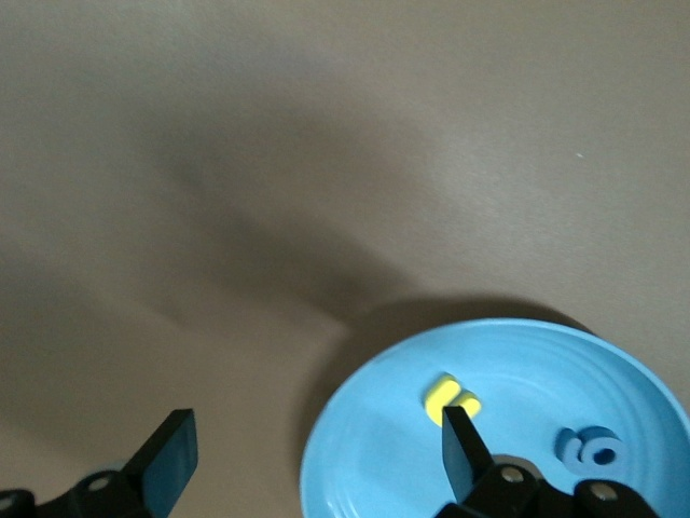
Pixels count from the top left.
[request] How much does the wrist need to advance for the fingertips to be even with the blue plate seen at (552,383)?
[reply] 5 cm
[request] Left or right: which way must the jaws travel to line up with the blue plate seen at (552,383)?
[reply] Right
